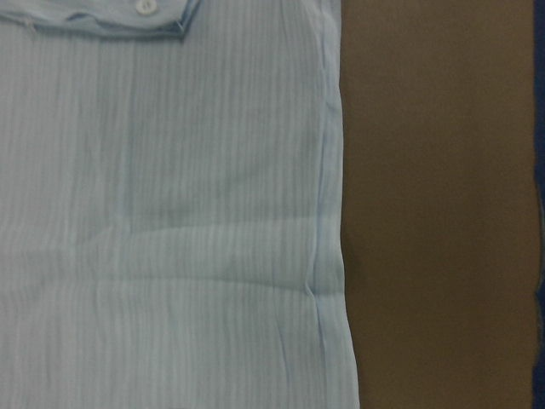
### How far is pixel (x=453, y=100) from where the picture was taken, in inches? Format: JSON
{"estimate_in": 8.9}

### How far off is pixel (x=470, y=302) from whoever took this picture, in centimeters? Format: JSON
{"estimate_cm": 21.6}

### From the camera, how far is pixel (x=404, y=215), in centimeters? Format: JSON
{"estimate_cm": 22.2}

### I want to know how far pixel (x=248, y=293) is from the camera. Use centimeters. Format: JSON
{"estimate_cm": 22.4}

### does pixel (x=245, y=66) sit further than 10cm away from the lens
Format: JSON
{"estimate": true}

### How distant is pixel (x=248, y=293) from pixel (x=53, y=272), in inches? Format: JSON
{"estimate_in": 4.6}

